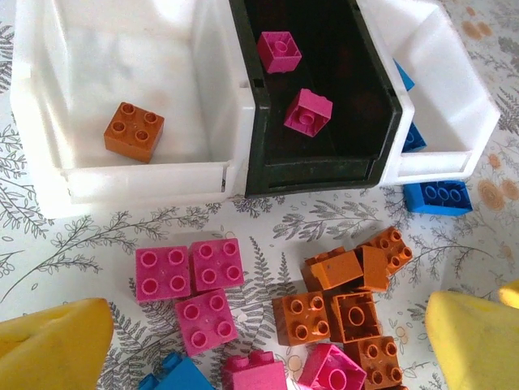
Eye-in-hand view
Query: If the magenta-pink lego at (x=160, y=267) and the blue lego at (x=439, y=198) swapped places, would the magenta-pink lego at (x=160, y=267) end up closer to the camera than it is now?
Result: No.
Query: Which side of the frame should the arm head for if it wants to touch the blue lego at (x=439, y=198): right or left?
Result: Right.
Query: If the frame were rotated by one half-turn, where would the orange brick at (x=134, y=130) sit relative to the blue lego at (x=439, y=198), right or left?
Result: Right.
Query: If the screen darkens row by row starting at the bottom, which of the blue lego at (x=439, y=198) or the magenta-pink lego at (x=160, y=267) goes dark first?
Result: The magenta-pink lego.
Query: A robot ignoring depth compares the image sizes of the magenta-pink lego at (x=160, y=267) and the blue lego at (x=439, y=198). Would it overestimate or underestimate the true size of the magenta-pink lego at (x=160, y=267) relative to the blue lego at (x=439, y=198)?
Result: Overestimate.
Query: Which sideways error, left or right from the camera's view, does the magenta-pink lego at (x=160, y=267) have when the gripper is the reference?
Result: Left.
